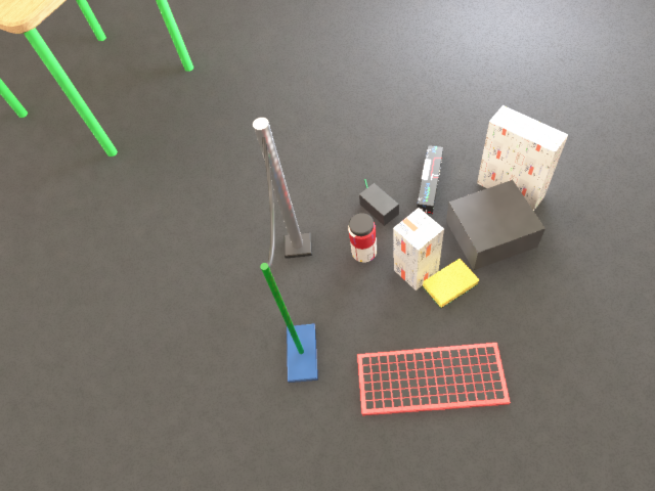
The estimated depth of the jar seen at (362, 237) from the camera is 124 centimetres.
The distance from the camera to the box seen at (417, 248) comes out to 113 centimetres.
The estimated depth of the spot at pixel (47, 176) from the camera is 160 centimetres.
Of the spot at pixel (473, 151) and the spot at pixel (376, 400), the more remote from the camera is the spot at pixel (473, 151).
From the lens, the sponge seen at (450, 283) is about 126 centimetres away.
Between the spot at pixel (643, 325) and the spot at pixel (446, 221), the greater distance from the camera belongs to the spot at pixel (446, 221).
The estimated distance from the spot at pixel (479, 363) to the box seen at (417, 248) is 28 centimetres.
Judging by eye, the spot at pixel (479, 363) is 117 centimetres from the camera.
